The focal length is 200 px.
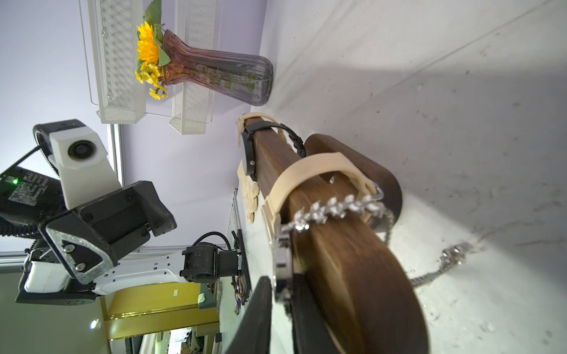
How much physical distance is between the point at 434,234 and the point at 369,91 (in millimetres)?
113

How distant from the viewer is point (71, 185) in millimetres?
201

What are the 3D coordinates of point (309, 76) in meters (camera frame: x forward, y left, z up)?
(0.277, -0.041, 0.125)

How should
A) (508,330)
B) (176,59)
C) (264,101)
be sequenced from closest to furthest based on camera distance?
1. (508,330)
2. (176,59)
3. (264,101)

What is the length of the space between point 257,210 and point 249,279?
17.0cm

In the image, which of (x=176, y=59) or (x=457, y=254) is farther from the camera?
(x=176, y=59)

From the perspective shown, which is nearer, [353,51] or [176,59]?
[353,51]

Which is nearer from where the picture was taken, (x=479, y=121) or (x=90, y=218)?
(x=479, y=121)

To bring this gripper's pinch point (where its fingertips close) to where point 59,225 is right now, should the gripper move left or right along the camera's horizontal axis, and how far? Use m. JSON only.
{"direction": "left", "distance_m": 0.205}

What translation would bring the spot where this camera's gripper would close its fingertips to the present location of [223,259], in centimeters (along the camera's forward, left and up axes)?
(44.4, 15.4, -16.9)

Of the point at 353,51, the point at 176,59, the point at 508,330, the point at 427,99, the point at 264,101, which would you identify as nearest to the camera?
the point at 508,330

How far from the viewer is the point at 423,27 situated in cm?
13.0

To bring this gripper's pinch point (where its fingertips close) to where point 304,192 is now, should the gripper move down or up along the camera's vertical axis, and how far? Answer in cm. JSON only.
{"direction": "up", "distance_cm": 4.2}

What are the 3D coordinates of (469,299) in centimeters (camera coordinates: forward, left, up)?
(9.9, -9.4, -5.9)

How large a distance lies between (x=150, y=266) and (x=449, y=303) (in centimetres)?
57.1

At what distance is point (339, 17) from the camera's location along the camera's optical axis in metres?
0.219

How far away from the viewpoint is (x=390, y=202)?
13.3 centimetres

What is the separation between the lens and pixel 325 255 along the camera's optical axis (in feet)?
0.229

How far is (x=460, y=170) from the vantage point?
106mm

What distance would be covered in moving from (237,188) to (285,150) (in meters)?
0.712

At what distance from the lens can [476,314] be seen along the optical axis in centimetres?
9.6

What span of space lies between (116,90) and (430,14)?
64.9cm

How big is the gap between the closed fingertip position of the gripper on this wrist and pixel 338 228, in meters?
0.042

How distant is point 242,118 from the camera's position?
0.688 ft

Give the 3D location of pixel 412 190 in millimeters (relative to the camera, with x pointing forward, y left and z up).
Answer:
(129, -86, -11)

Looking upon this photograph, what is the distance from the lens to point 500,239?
9.0 centimetres

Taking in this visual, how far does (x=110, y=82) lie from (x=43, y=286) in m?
0.434
